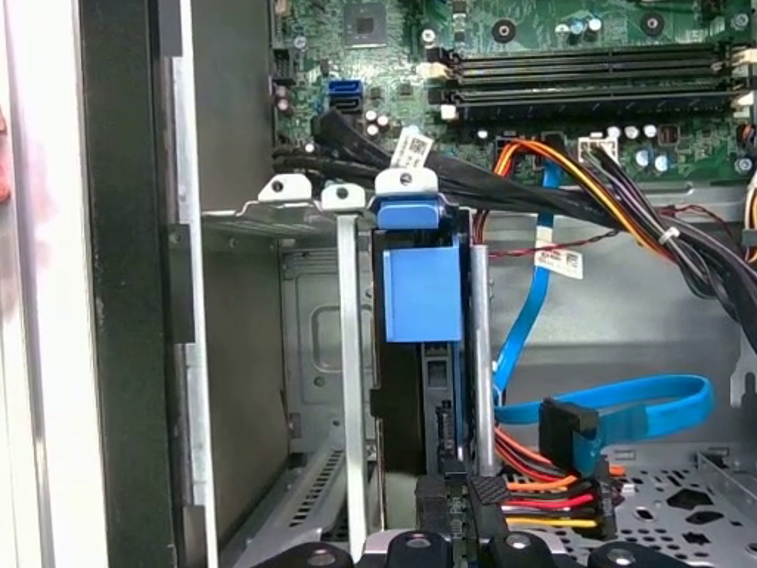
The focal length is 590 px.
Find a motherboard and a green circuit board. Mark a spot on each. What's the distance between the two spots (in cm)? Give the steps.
Motherboard: pixel (477, 31), depth: about 30.1 cm
Green circuit board: pixel (343, 24), depth: about 30.3 cm
Difference in the image plane: about 7.0 cm
Depth difference = 30.3 - 30.1 = 0.2 cm
Straight-line distance = sqrt(difference in the image plane^2 + depth difference^2) = sqrt(7.0^2 + 0.2^2) = 7.0 cm
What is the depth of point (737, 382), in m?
0.258
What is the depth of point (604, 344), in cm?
31.9
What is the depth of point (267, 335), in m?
0.291
